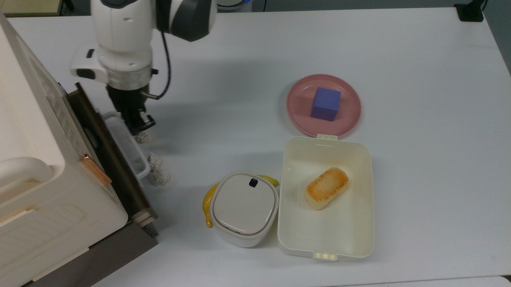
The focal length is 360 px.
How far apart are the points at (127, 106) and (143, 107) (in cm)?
3.2
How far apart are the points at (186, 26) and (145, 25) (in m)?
0.077
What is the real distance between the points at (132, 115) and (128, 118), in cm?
1.7
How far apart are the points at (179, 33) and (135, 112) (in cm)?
18.0
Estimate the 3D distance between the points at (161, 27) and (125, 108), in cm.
18.0
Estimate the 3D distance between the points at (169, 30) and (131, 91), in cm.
12.7
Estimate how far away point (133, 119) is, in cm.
71.9
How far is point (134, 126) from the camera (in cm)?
73.8
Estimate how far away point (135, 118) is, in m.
0.720
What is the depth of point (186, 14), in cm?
56.9
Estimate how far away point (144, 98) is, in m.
0.663
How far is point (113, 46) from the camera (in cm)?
52.6
